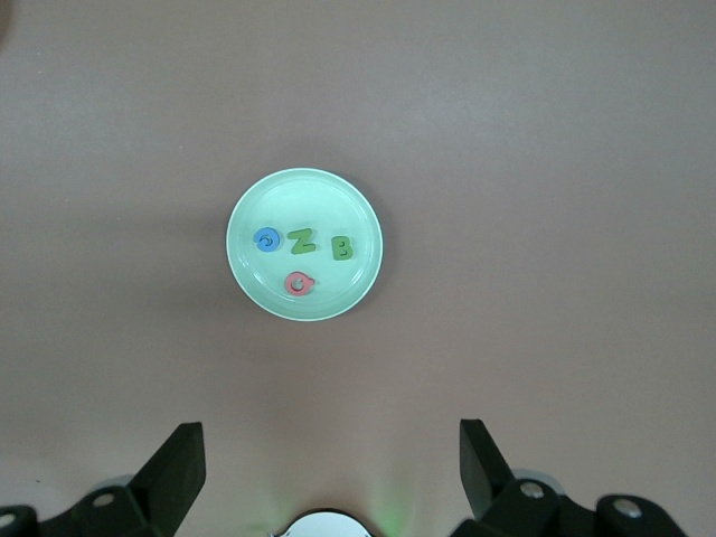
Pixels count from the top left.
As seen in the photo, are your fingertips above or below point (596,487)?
The fingertips appear above point (596,487) in the photo.

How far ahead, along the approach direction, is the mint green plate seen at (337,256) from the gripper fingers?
About 412 mm, forward only.

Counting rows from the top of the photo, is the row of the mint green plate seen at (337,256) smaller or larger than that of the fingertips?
The row number is smaller for the mint green plate seen at (337,256).

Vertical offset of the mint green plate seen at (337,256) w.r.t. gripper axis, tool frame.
Should be 30 mm up.

